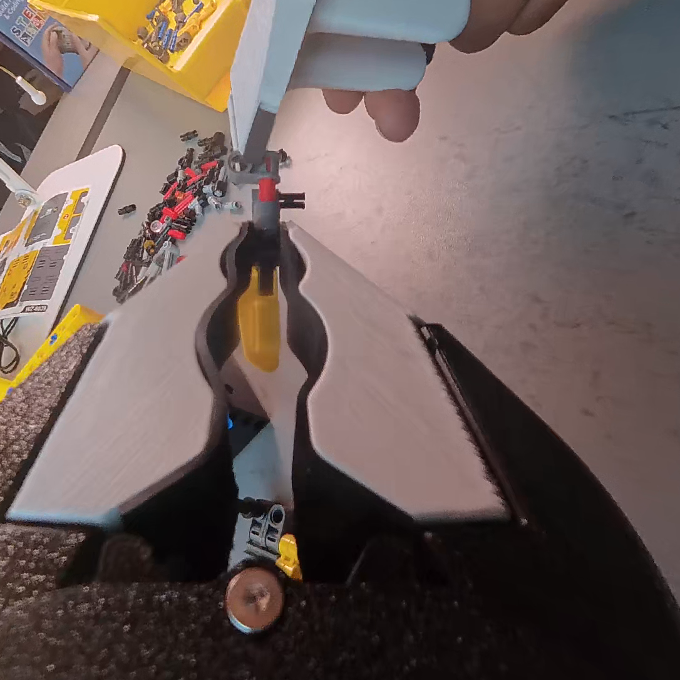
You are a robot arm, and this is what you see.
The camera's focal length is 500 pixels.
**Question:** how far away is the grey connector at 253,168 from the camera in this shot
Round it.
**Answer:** 13 centimeters.

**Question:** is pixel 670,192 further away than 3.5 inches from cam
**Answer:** Yes.

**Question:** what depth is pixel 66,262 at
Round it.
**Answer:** 38 centimeters.

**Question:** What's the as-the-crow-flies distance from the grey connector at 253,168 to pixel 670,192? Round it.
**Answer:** 13 centimeters.

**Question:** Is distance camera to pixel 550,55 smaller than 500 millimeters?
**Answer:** Yes.

